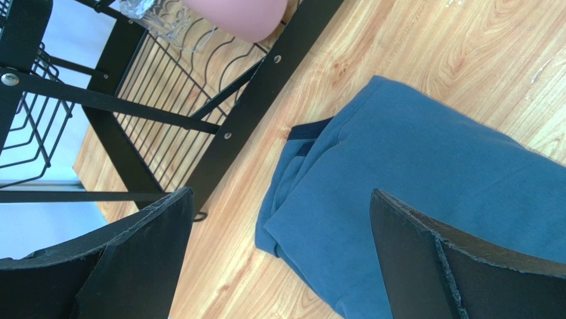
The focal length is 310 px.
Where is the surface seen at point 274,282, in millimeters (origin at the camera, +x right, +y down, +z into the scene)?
(-10, 141, 360)

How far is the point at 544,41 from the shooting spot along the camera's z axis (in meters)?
0.24

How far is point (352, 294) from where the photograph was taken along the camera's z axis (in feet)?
0.88

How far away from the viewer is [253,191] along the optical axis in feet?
1.26

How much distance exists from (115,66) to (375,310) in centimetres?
50.2

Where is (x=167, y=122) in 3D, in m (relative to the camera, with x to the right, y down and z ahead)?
(-0.103, -0.033, 0.279)

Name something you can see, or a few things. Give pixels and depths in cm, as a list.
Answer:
- blue cloth (419,178): 24.7 cm
- counter (434,48): 28.4 cm

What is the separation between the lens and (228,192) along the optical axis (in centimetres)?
40.6

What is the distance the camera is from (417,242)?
9.6cm

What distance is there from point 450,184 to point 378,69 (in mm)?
135

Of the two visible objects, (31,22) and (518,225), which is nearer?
(31,22)

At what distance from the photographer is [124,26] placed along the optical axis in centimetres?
46.9

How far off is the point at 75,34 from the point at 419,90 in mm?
543

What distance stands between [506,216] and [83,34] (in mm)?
634

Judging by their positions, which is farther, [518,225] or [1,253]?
[1,253]

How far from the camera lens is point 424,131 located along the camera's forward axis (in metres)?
0.25

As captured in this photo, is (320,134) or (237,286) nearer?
(320,134)

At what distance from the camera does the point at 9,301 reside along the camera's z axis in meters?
0.05
